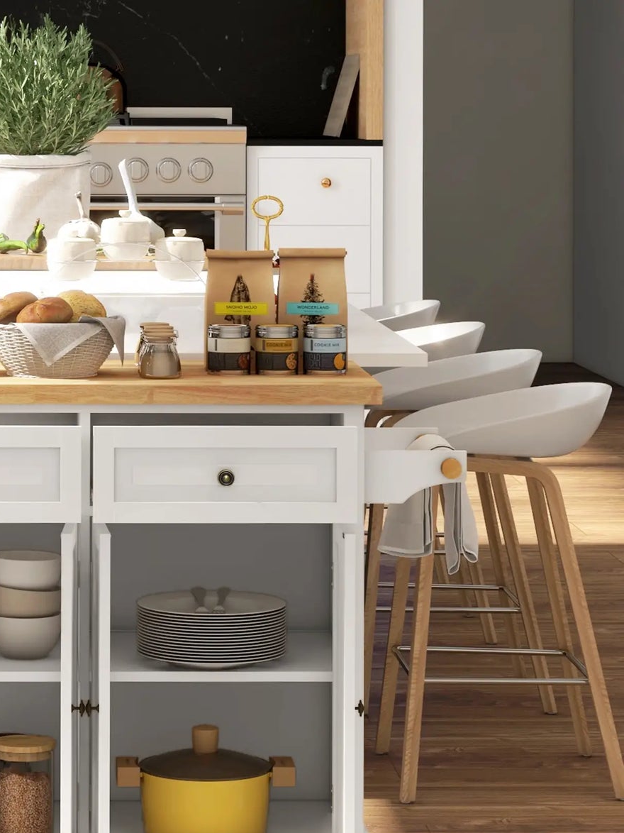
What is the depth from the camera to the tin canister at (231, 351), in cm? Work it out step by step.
Edge pixels: (228, 323), (228, 372)
Real size across the view ≈ 7.6 cm
Apparent size = 372 - 323 = 49 px
Focal length ≈ 2690 px
Distance from the camera = focal length * real size / apparent size = 2690 * 7.6 / 49 = 417.2 cm
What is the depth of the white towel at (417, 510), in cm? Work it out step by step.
Edge pixels: (447, 441), (448, 572)
Real size across the view ≈ 21.8 cm
Apparent size = sqrt((448 - 447)^2 + (572 - 441)^2) = 131 px
Distance from the camera = focal length * real size / apparent size = 2690 * 21.8 / 131 = 447.6 cm
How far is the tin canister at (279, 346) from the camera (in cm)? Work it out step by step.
Edge pixels: (276, 323), (276, 373)
Real size across the view ≈ 7.6 cm
Apparent size = 373 - 323 = 50 px
Distance from the camera = focal length * real size / apparent size = 2690 * 7.6 / 50 = 408.9 cm
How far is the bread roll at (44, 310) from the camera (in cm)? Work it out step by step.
Edge pixels: (17, 314), (72, 313)
Real size across the view ≈ 8.4 cm
Apparent size = sqrt((72 - 17)^2 + (314 - 313)^2) = 55 px
Distance from the camera = focal length * real size / apparent size = 2690 * 8.4 / 55 = 410.8 cm
